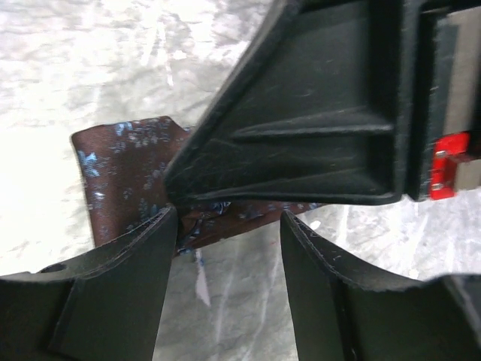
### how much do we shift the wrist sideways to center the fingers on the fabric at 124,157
1.8 in to the left

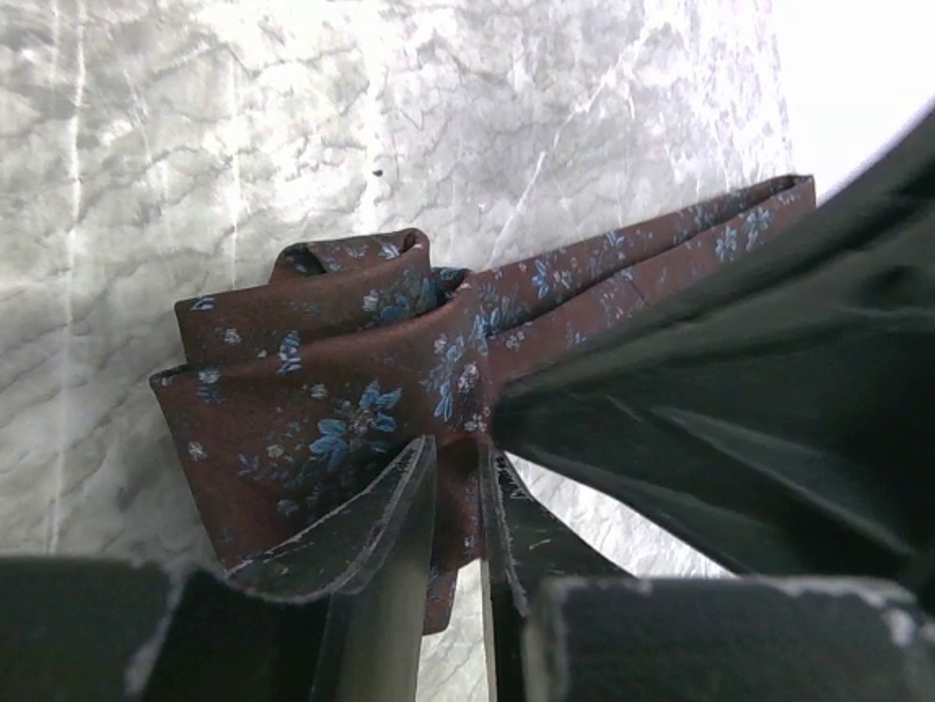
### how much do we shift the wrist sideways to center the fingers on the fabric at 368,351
0.7 in to the left

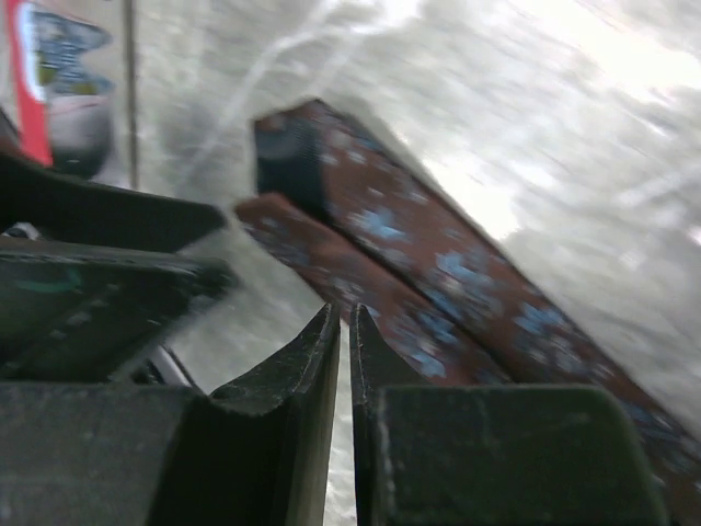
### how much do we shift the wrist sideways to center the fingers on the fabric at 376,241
0.5 in to the right

